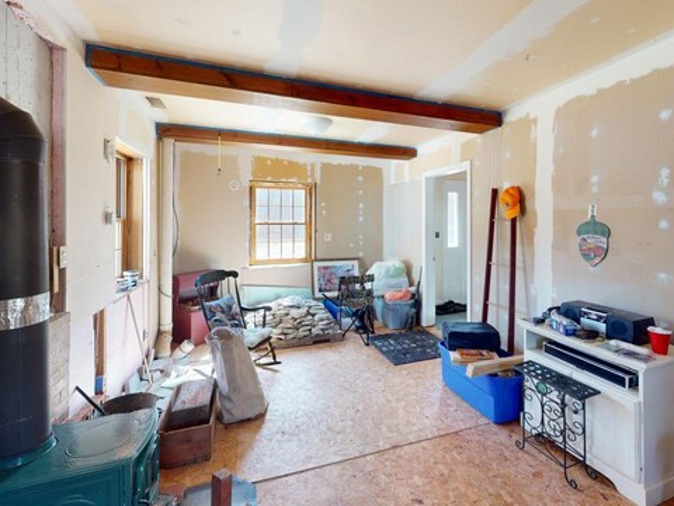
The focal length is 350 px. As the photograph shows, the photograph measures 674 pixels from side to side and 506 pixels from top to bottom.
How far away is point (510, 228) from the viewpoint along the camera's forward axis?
3.17 m

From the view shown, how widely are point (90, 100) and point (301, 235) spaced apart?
3.39m

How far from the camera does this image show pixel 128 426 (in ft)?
4.76

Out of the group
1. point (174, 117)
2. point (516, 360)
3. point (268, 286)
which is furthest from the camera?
point (268, 286)

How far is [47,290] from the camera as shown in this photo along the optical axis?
1332 mm

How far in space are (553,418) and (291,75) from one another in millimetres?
2949

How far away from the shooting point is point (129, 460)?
1.25 m

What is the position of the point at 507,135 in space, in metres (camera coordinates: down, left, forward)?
(-1.11, -1.62, 3.17)

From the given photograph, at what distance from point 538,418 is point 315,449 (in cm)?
151

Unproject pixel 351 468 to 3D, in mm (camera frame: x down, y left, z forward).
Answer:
(1288, -98, 2075)

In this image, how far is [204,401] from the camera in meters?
2.44

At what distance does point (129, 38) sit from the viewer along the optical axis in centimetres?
217

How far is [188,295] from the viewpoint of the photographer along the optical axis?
14.9ft

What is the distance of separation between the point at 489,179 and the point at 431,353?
199 cm

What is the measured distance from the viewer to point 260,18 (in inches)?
75.0

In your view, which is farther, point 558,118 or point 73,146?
point 558,118

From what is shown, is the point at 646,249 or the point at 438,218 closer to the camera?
the point at 646,249

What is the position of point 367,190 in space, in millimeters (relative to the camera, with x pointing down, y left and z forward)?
(-1030, -524, 5703)

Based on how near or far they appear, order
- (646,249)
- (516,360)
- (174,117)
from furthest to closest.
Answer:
(174,117), (516,360), (646,249)

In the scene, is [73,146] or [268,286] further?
[268,286]

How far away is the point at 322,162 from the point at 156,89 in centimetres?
304

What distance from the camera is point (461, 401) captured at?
2.80 metres

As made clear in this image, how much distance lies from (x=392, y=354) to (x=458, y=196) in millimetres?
3186
